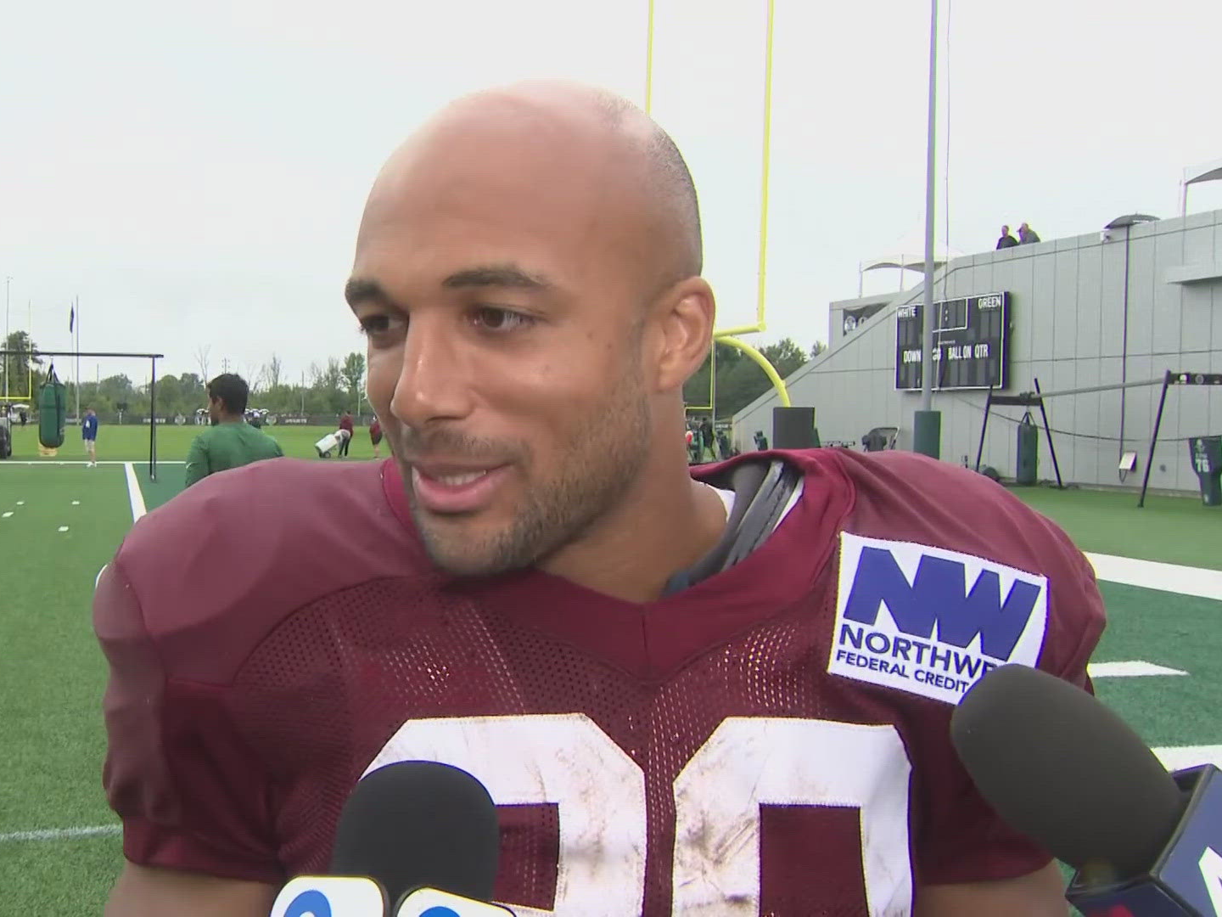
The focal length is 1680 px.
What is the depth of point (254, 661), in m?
0.964
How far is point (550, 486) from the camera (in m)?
0.968
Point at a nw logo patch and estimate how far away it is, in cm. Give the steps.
Location: (932, 617)
Edge pixels: (838, 610), (1046, 624)
Size in the image = sqrt((1046 - 838)**2 + (624 - 610)**2) = 208 px
Real size ~ 12.9 cm
Distance = focal length * real size / size in the image = 1680 * 12.9 / 208 = 104.2 cm
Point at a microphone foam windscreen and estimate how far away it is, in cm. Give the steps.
Location: (1066, 771)
Edge pixels: (970, 692), (1160, 847)
Size in the image = sqrt((1160 - 970)**2 + (847 - 692)**2) = 245 px
Real size ~ 12.9 cm
Distance = focal length * real size / size in the image = 1680 * 12.9 / 245 = 88.5 cm
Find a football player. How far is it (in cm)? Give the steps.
Location: (575, 587)
Edge pixels: (152, 514), (1080, 677)
Size in the image = sqrt((1080 - 152)**2 + (677 - 514)**2) = 942 px
Real size ~ 55.2 cm
Distance = focal length * real size / size in the image = 1680 * 55.2 / 942 = 98.4 cm
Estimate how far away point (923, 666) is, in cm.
102.0
